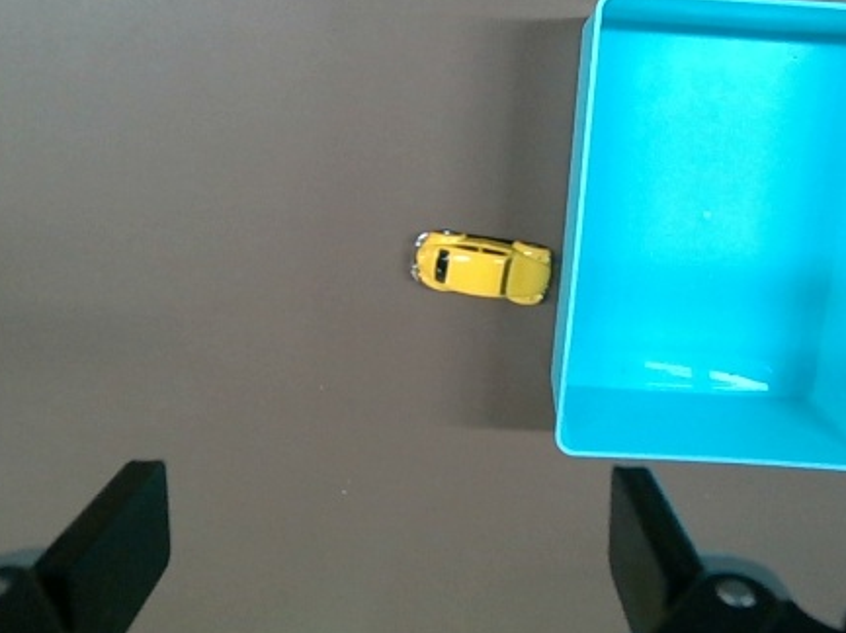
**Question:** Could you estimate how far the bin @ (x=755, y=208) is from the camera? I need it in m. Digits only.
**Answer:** 0.613

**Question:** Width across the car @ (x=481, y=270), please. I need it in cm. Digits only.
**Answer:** 4.6

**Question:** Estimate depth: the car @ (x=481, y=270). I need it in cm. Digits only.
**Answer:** 58.4

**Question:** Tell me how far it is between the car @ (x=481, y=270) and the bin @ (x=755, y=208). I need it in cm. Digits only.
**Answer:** 23.1

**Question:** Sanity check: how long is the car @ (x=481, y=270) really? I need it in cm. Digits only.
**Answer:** 11.0

